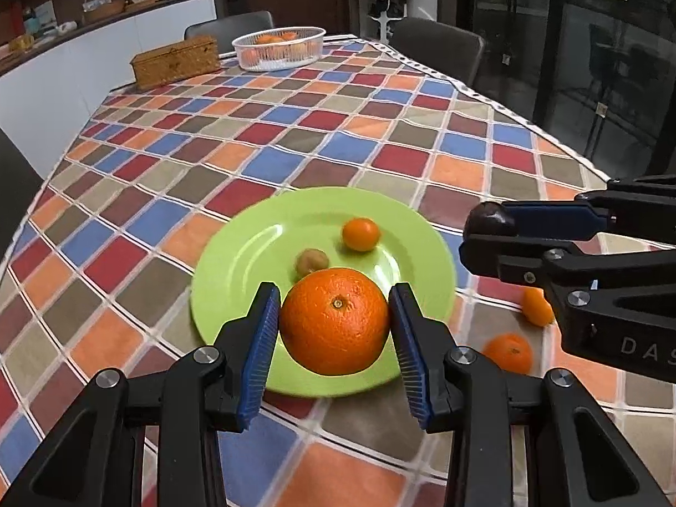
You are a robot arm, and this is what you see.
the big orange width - 3.8 cm.
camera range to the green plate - 30.7 cm.
